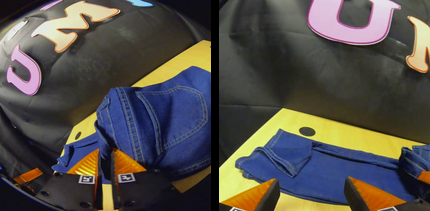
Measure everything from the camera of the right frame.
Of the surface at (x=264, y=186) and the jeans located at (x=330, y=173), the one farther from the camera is the jeans located at (x=330, y=173).
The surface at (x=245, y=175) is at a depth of 20.8 cm.
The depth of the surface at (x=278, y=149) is 31.6 cm.
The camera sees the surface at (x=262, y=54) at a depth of 46.0 cm.
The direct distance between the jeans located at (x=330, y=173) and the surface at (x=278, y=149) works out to 15.1 cm.
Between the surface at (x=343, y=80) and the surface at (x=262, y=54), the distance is 33.2 cm.
